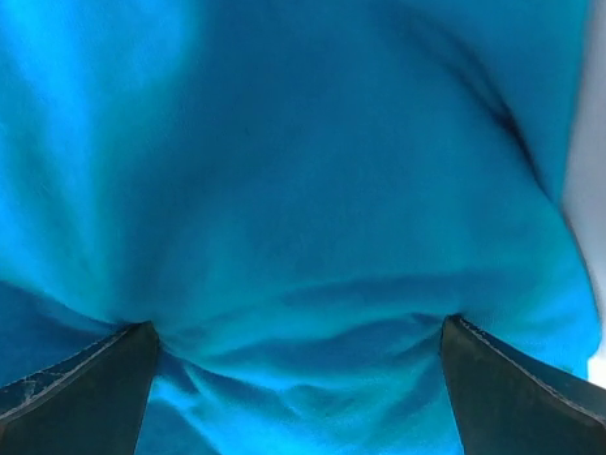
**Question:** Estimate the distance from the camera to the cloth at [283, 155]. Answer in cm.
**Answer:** 12.1cm

